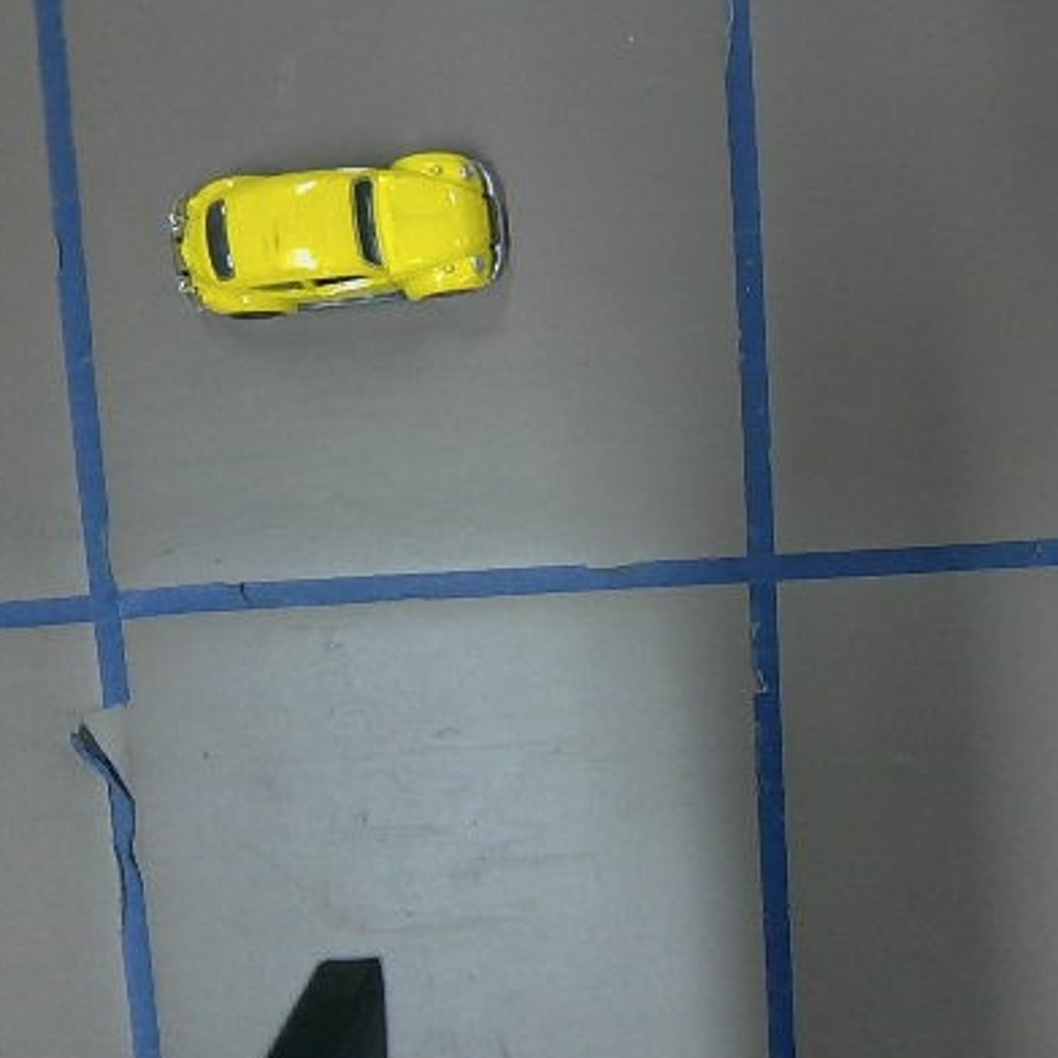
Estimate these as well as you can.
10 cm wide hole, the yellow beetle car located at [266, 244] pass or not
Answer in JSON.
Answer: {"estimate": true}
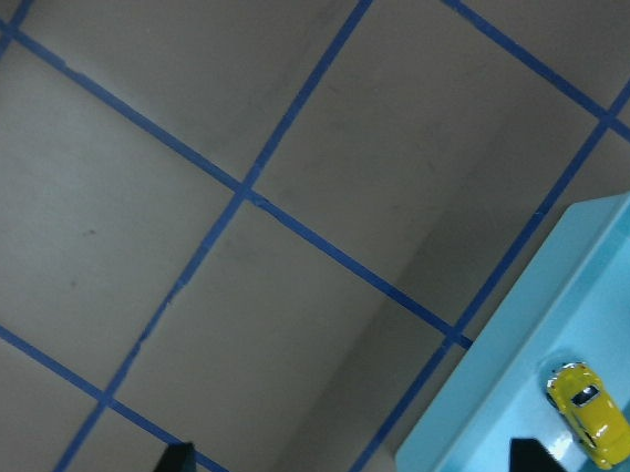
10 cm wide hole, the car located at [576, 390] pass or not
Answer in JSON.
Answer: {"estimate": true}
